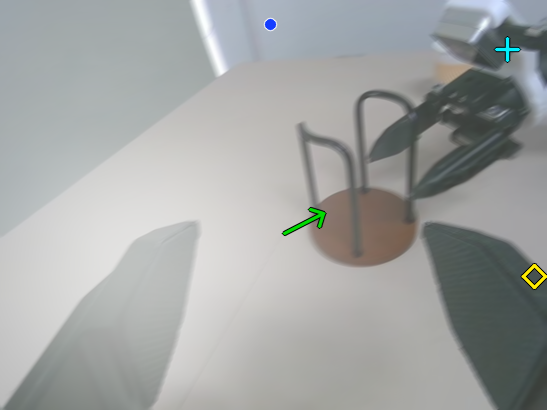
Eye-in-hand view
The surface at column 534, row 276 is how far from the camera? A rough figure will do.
Around 0.07 meters.

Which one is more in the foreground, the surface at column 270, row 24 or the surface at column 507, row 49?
The surface at column 507, row 49, I think.

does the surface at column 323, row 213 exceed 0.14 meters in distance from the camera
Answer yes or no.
yes

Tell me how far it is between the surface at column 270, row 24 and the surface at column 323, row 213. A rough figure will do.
Straight line: 0.84 meters.

